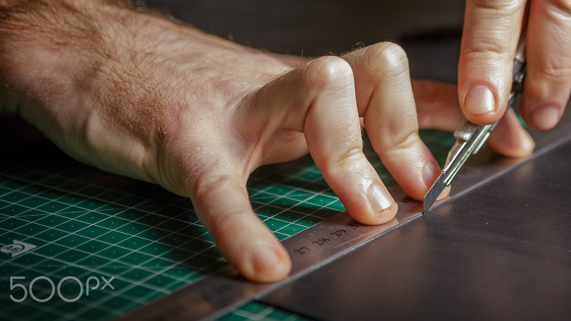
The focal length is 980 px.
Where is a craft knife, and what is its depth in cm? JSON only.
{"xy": [473, 135], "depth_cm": 32.0}
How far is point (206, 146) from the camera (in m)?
0.306
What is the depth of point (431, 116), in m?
0.363
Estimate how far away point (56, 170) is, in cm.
33.4
